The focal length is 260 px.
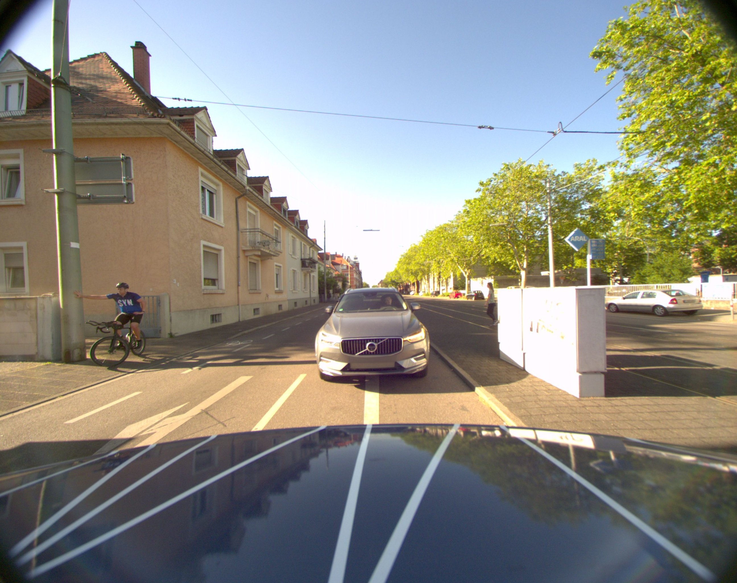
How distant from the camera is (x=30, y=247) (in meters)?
9.19

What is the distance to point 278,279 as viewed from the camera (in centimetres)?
2077

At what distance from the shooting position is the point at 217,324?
1225cm

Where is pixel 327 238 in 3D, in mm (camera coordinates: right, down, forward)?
(-6172, -8164, 37717)

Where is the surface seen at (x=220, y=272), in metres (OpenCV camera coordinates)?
(-7.24, -1.05, 12.53)

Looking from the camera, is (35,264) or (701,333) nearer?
(701,333)

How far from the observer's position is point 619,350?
6188mm

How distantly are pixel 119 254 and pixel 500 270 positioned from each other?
73.3m

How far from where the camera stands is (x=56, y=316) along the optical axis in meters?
5.91

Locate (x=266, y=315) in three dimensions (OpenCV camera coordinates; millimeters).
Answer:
(-7019, 1432, 17575)

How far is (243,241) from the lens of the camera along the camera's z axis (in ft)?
47.7

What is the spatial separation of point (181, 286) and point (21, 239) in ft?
18.0

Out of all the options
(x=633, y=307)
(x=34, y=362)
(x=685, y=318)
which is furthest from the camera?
(x=633, y=307)

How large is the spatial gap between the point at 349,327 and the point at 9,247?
13555 mm

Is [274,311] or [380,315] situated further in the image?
[274,311]

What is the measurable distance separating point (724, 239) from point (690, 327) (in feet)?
178

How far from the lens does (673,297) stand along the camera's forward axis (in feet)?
44.3

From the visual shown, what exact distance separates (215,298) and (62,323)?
20.5 feet

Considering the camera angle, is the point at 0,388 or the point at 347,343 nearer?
the point at 347,343

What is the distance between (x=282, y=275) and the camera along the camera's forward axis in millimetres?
20938

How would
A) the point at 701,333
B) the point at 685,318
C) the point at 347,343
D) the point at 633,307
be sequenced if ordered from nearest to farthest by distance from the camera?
the point at 347,343 < the point at 701,333 < the point at 685,318 < the point at 633,307

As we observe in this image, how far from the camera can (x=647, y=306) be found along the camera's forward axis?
14.3 metres

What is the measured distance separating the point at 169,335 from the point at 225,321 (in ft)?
11.5
